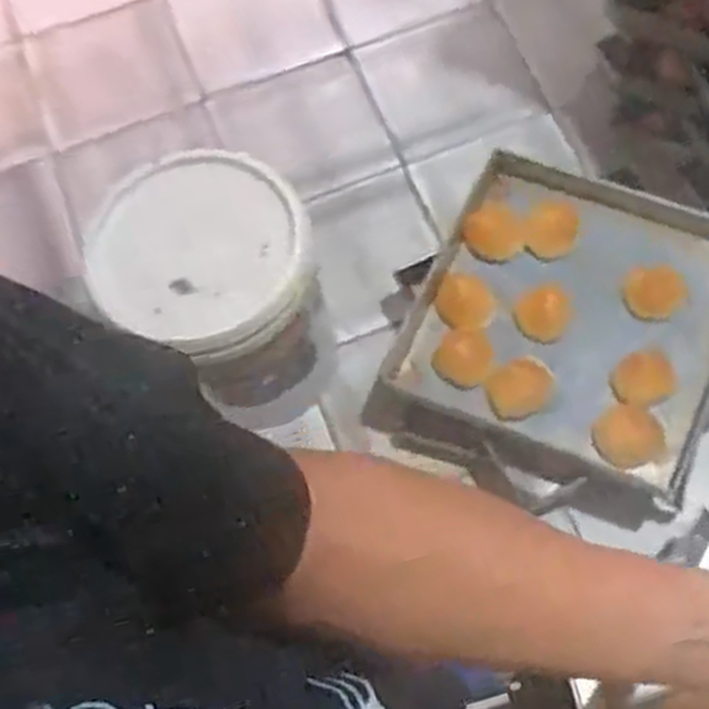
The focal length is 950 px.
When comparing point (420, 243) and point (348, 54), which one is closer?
point (420, 243)

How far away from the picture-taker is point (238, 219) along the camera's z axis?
4.435 feet

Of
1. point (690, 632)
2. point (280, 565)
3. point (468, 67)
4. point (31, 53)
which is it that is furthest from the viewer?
point (31, 53)

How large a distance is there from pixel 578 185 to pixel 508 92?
0.372 metres

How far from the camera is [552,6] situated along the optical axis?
187.0 centimetres

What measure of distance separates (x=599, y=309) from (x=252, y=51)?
103.4cm

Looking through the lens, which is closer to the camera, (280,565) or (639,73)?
(280,565)

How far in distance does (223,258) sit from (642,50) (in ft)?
2.591

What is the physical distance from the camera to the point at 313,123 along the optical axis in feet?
6.261

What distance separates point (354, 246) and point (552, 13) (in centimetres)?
62.4

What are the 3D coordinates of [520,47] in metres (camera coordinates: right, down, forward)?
(0.332, -0.605, 1.876)

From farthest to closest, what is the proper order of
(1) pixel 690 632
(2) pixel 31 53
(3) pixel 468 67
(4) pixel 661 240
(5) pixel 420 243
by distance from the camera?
(2) pixel 31 53, (3) pixel 468 67, (5) pixel 420 243, (4) pixel 661 240, (1) pixel 690 632

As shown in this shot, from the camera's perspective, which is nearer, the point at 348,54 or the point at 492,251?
the point at 492,251

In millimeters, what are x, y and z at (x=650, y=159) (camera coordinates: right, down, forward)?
(527, -347, 1652)

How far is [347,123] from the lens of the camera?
190.5 centimetres

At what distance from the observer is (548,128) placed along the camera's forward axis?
1.784m

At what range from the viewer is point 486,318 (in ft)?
4.814

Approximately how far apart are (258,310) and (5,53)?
1.177 metres

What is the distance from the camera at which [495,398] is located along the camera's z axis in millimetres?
1467

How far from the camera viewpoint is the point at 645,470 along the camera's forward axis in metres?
1.374

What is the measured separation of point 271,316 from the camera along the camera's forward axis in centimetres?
133.3

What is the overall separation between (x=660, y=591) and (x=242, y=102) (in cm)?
162.8

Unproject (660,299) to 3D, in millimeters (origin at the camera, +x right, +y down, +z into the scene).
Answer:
(500, -91, 1505)
